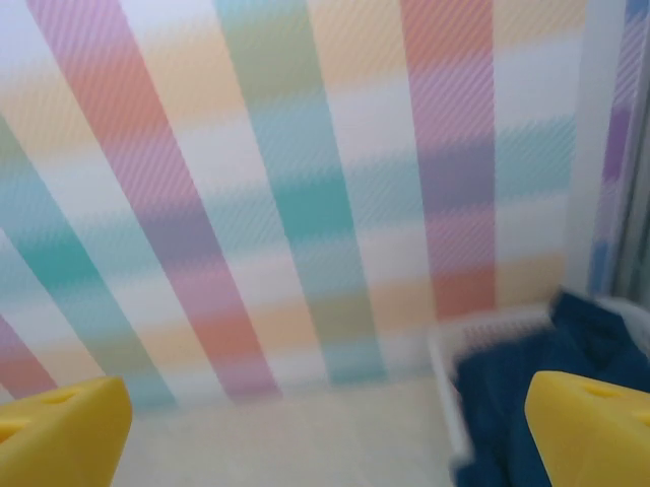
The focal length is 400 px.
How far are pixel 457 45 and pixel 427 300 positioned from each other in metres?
0.33

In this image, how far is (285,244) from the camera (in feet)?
1.70

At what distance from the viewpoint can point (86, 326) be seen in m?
0.59

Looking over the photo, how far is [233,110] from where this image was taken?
0.43 metres

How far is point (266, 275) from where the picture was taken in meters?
0.54

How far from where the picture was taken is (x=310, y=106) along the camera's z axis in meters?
0.43

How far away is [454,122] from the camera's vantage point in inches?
17.43

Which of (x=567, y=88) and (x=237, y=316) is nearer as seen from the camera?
(x=567, y=88)

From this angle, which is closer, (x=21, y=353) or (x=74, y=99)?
(x=74, y=99)

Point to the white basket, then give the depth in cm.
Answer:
(488, 325), 53.3 cm

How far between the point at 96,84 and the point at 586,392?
49.0 cm

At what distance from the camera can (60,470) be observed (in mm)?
71

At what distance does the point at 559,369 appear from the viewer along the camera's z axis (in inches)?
15.06

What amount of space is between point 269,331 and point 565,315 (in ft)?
1.31

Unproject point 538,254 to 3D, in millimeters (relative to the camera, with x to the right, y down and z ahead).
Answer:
(292, 12, 529)

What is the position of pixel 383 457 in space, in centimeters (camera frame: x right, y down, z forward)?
(8.2, 27.5, 51.3)

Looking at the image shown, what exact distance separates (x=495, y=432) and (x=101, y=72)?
1.778 ft

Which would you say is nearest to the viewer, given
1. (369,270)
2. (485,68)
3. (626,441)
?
(626,441)

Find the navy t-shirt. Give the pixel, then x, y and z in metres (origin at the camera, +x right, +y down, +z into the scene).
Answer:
(508, 406), at (0.187, 0.161, 0.394)
